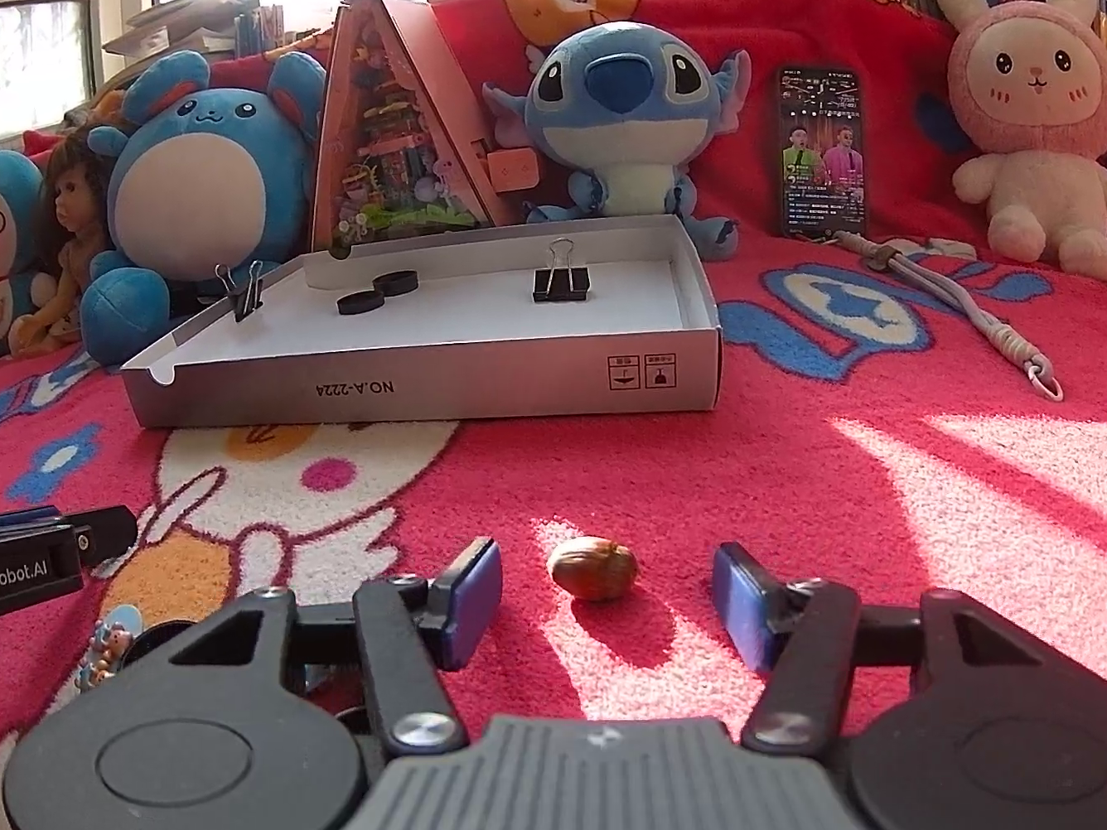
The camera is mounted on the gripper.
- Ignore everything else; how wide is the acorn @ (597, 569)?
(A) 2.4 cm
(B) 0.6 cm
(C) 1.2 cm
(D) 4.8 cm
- (A) 2.4 cm
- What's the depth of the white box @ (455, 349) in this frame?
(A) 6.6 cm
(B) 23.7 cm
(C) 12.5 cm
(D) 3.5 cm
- (B) 23.7 cm
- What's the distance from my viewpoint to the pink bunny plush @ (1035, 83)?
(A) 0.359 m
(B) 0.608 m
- (A) 0.359 m
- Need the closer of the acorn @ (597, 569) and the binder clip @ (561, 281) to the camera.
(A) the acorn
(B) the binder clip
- (A) the acorn
